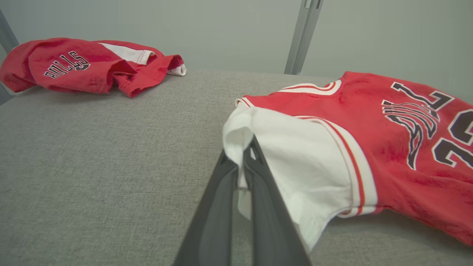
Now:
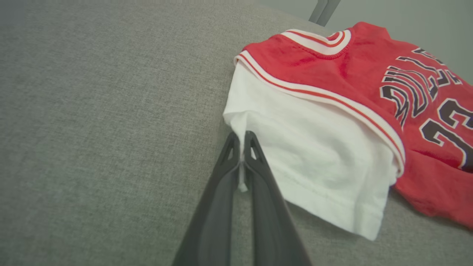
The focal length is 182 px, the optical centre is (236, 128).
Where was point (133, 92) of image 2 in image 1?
[121, 229]
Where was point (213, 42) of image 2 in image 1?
[195, 139]
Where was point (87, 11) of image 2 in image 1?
[74, 139]
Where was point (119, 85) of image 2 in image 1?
[107, 224]
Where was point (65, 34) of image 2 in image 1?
[54, 173]
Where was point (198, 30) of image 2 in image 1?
[180, 129]
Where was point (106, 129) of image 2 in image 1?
out of view
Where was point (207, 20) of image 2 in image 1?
[187, 114]
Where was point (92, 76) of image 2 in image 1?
[80, 220]
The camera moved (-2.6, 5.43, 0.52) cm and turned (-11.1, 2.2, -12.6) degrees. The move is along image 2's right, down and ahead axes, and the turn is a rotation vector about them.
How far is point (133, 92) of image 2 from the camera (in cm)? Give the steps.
Match in image 1: (121, 229)
Lens distortion: small
Without the rotation = (121, 229) rotated by (11.1, -2.2, 12.6) degrees = (105, 163)
Parallax in y = 163 − 92 = 71 px
Pixels from centre = 163 − 128 = 35 px
Depth = (focal length × move down − pixels from centre × move ahead) / parallax = (182 × 5.43 − 35 × 0.52) / 71 = (988.26 − 18.2) / 71 = 970.06 / 71 = 13.7 cm
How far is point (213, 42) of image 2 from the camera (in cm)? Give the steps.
Match in image 1: (195, 139)
Lens distortion: small
Without the rotation = (195, 139) rotated by (11.1, -2.2, 12.6) degrees = (190, 94)
Parallax in y = 94 − 42 = 52 px
Pixels from centre = 94 − 128 = -34 px
Depth = (focal length × move down − pixels from centre × move ahead) / parallax = (182 × 5.43 − (-34) × 0.52) / 52 = (988.26 − (-17.68)) / 52 = 1005.94 / 52 = 19.3 cm
